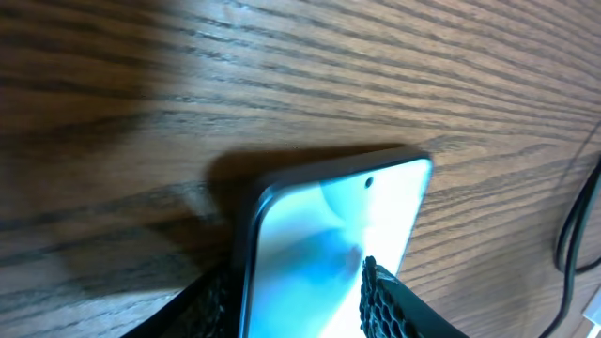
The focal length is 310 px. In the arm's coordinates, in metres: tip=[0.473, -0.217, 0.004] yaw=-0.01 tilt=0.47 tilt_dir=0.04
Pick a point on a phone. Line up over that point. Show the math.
Phone: at (331, 214)
Spot straight below the gripper: (297, 277)
Error right in the image ≈ 0.011 m
Error up in the image ≈ 0.019 m
Image right, in the arm's axes = (cos(yaw), sin(yaw)) = (cos(-0.01), sin(-0.01)) = (1.000, -0.010)
Image up, in the arm's axes = (-sin(yaw), cos(yaw)) = (0.010, 1.000)
Move = error right × image right + error up × image up = 0.011 × (1.000, -0.010) + 0.019 × (0.010, 1.000) = (0.011, 0.019) m
New position = tip + move = (0.473, -0.217) + (0.011, 0.019) = (0.484, -0.198) m
Distance to move = √(0.011² + 0.019²) = 0.022 m
Lined up to begin with (within 0.02 m)? 0.022 ≥ 0.02, so no
